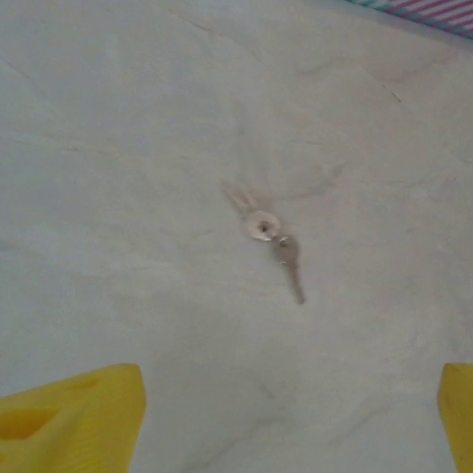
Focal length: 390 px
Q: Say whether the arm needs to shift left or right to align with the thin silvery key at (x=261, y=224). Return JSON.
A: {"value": "left"}
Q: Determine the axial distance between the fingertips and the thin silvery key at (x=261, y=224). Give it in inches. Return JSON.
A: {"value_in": 5.3}
